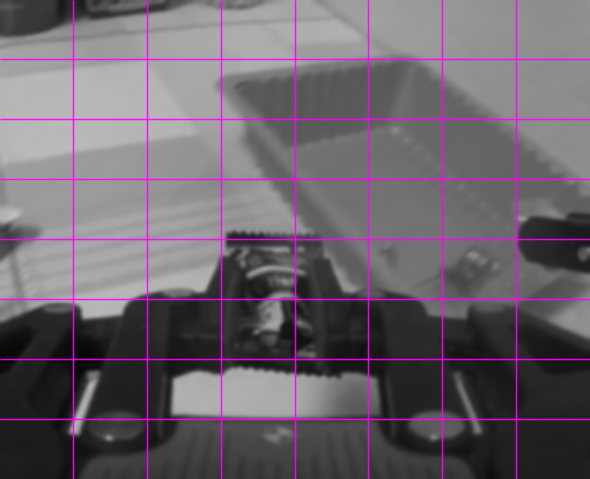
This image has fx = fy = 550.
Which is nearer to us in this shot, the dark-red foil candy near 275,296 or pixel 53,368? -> pixel 53,368
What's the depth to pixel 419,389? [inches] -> 2.9
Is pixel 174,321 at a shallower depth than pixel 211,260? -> yep
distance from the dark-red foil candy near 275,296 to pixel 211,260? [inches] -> 8.7
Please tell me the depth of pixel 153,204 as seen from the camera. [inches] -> 15.5
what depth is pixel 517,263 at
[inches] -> 15.9
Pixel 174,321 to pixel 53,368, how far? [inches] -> 1.0
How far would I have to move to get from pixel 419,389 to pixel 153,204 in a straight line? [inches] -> 13.5
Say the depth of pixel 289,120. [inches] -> 17.8
